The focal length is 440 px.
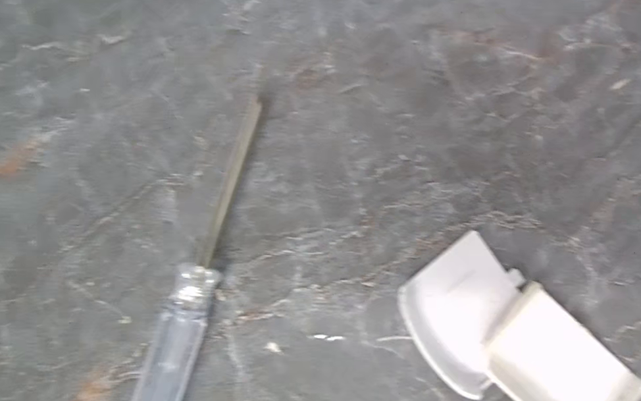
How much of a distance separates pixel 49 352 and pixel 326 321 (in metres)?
0.117

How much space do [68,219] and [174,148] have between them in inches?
2.09

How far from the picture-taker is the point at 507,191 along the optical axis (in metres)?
0.169

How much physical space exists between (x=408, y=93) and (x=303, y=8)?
0.058m

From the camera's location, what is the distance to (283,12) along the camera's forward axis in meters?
0.203

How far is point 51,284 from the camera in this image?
218 millimetres

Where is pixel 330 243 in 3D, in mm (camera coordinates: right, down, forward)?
(5, 17, 187)

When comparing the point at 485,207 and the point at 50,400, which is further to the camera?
the point at 50,400

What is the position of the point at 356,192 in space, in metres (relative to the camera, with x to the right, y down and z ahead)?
(0.016, -0.003, 0.186)

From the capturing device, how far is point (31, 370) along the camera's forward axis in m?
0.217

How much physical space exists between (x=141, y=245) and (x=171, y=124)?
0.050 m

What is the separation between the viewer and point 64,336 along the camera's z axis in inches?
8.44

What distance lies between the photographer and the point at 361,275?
0.182 metres

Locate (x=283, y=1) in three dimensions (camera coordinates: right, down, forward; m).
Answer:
(-0.013, -0.081, 0.204)

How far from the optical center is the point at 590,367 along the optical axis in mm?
151

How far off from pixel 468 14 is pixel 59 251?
0.647ft

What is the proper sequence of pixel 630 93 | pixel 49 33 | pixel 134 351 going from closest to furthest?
1. pixel 630 93
2. pixel 134 351
3. pixel 49 33

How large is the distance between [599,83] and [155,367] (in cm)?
21.3

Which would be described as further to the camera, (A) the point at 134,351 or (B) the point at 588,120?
(A) the point at 134,351

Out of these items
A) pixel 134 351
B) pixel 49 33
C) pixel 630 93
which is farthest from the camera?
pixel 49 33

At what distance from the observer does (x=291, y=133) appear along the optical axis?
0.197 metres

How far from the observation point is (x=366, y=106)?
18.9 cm

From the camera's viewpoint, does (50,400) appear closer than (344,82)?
No
